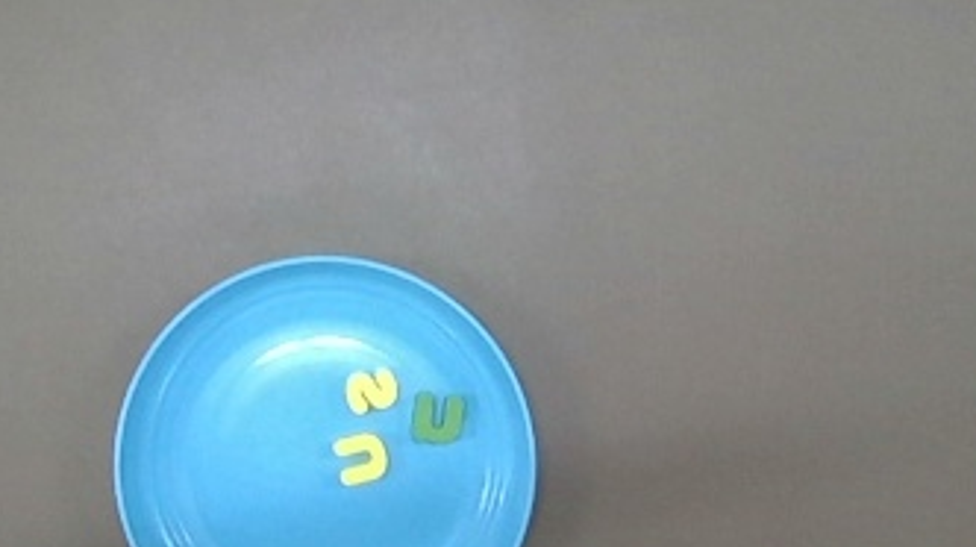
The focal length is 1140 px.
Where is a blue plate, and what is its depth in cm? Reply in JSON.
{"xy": [324, 451], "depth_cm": 55.3}
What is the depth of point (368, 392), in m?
0.549
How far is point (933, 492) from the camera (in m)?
0.554
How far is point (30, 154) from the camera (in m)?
0.557
